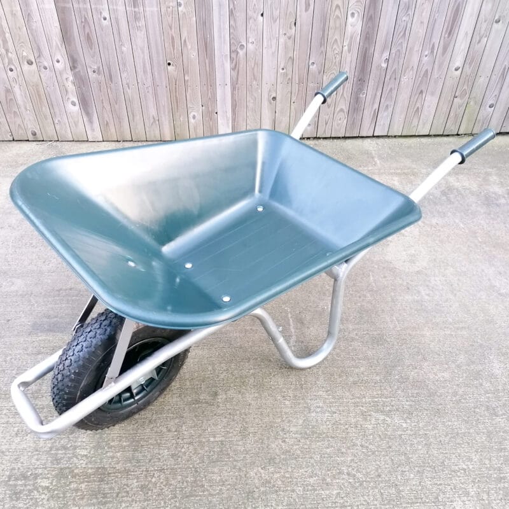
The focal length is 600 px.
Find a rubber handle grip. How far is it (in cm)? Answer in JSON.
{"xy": [474, 144], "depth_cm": 144.1}
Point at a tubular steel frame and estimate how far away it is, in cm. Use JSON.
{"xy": [198, 336], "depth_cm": 127.5}
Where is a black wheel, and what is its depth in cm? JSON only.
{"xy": [97, 362], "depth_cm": 129.3}
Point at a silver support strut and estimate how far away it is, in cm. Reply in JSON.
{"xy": [332, 325], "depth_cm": 158.0}
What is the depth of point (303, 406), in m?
1.557
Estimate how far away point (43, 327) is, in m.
1.723
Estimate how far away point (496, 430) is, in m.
1.520
